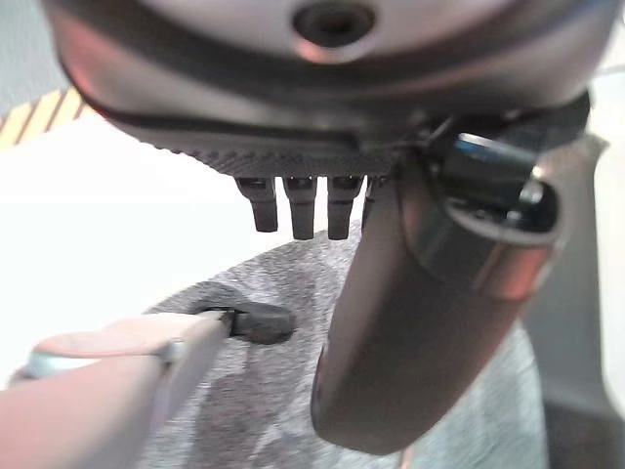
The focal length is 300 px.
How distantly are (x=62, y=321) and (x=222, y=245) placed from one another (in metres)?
0.284

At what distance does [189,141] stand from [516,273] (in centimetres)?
6.6

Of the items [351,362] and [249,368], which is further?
[249,368]

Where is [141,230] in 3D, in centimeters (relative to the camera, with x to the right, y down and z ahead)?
(-33.3, -3.1, 52.9)

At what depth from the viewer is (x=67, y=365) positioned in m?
0.207

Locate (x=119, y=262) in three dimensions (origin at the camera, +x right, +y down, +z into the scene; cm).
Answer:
(-36.3, 2.6, 51.6)

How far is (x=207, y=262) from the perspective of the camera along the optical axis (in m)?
0.532

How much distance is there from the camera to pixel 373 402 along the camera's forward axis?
7.3 cm

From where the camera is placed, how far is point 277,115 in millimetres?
51

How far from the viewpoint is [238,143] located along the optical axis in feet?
0.198

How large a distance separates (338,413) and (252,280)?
475mm

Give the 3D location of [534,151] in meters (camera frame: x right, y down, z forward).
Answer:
(0.034, -0.015, 0.047)

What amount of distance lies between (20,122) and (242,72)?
0.774 metres

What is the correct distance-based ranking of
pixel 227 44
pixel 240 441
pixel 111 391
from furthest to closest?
pixel 240 441, pixel 111 391, pixel 227 44

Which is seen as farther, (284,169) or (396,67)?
(284,169)

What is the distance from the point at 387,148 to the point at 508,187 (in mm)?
23

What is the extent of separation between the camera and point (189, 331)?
0.313 meters

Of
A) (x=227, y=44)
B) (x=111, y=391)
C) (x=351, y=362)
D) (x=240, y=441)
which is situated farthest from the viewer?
(x=240, y=441)

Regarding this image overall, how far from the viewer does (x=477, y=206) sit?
0.164 ft

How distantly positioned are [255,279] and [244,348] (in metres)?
0.120

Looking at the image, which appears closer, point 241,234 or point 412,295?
point 412,295

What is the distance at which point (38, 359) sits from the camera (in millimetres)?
206

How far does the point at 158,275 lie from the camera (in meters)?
0.520
